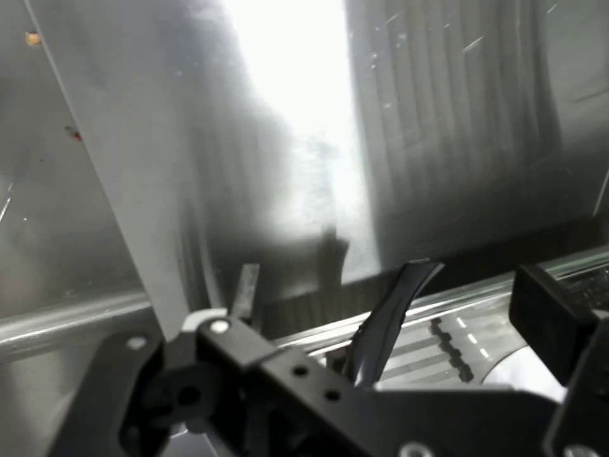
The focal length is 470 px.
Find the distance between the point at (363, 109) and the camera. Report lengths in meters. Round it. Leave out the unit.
0.25

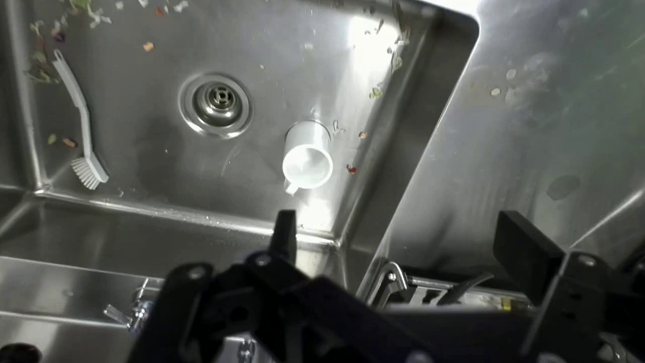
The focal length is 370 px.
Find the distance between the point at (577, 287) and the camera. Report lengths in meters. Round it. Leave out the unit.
0.09

